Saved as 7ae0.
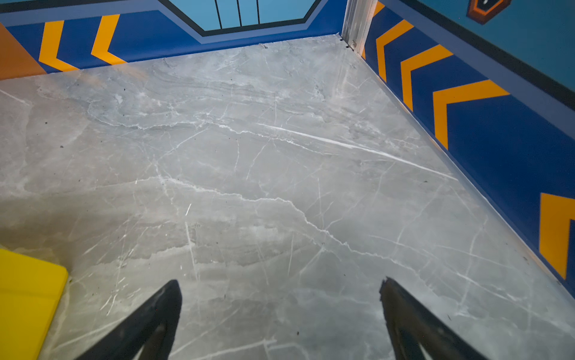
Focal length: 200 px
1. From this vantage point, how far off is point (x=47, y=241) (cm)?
Somewhere near 18.2 cm.
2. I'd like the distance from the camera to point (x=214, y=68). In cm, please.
It's roughly 33.4 cm from the lens.
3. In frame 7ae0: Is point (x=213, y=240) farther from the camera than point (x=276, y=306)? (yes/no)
yes
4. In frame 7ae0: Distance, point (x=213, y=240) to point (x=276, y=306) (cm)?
Straight line: 7.4 cm.
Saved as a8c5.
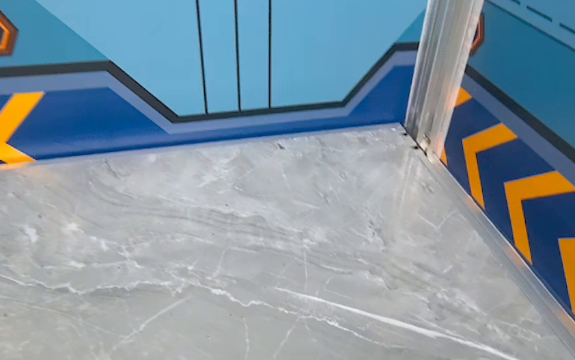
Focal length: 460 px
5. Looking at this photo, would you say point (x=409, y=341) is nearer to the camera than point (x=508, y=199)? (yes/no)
yes
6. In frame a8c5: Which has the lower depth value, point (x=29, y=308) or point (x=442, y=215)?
Point (x=29, y=308) is nearer the lens.
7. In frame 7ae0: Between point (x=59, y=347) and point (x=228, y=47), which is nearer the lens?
The closer one is point (x=59, y=347).
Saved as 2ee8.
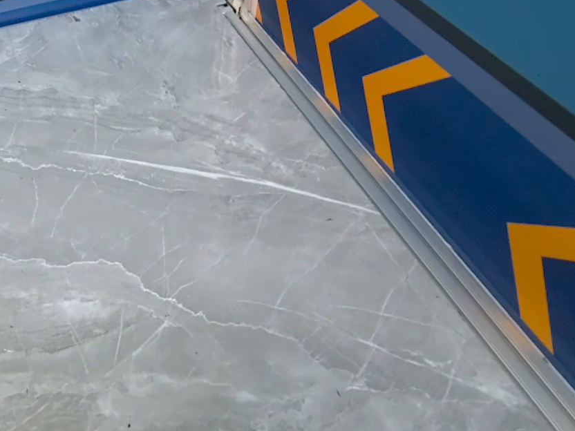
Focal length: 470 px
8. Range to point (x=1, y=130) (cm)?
Approximately 33.7 cm.
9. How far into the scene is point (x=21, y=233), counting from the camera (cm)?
Estimated at 28.1 cm.
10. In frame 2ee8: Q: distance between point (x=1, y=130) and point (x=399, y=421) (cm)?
They're about 33.8 cm apart.
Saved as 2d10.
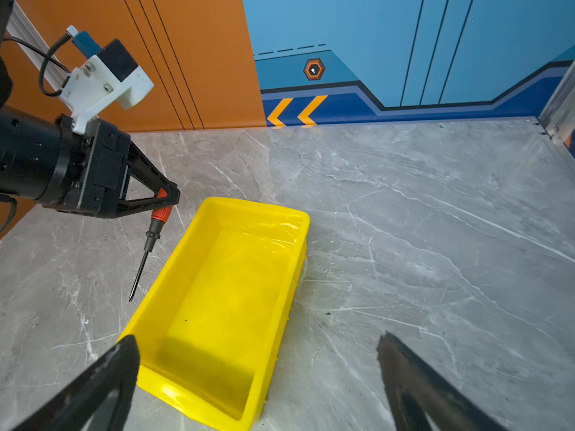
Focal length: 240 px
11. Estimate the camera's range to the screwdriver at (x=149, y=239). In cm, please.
Roughly 24.2 cm from the viewpoint.
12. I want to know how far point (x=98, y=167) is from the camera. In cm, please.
I'd say 15.7 cm.
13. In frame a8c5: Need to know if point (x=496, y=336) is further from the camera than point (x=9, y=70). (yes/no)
no
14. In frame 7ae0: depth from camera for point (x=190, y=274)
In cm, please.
16.6 cm or so.
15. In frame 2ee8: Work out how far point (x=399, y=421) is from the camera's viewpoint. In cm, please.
Around 26.0 cm.
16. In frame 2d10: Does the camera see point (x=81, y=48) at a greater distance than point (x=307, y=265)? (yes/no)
no
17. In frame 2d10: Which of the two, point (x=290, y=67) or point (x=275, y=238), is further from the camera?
Point (x=290, y=67) is more distant.
